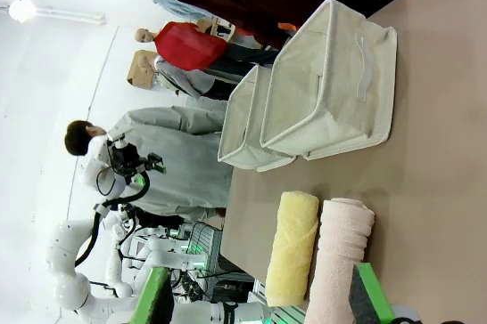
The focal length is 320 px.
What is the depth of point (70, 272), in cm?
87.1
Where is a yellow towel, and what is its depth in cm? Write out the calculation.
Position in the image: (297, 218)
Edge pixels: (282, 305), (302, 193)
Size in the image = √((302 - 282)² + (305 - 193)²) = 114 px
True size ≈ 21.6 cm
Distance = focal length · true size / size in the image = 320 · 21.6 / 114 = 60.6 cm
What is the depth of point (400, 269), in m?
0.405
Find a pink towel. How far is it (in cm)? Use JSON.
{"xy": [347, 220], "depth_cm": 44.8}
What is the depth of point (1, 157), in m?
3.711
